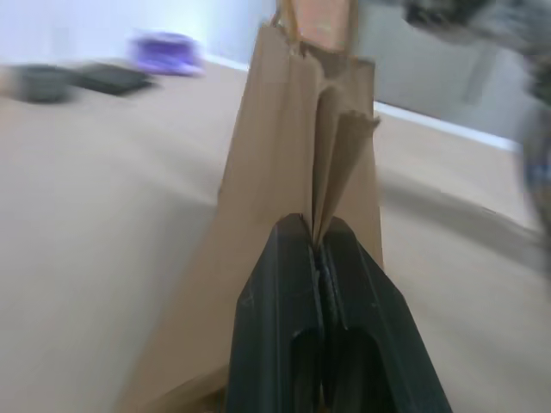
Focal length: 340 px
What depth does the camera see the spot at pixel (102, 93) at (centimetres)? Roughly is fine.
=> 51cm
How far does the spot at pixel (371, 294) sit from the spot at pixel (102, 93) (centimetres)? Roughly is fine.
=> 56cm
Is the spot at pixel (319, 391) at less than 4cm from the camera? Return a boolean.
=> false
